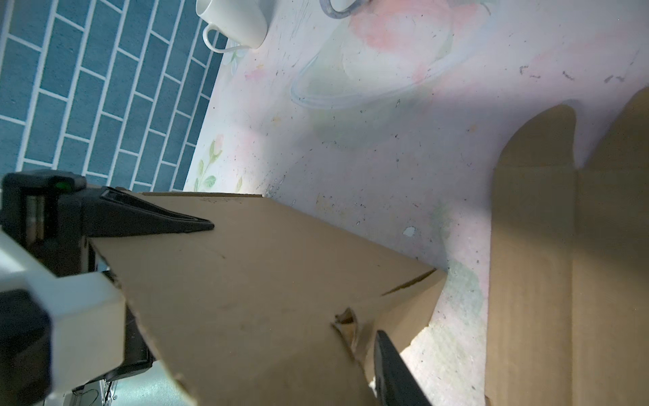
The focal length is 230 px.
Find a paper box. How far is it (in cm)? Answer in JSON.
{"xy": [569, 327], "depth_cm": 15.8}
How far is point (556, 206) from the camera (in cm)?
17.0
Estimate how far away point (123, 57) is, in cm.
48.4
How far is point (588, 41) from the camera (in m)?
0.17
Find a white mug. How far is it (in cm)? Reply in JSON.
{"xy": [235, 17], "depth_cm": 39.5}
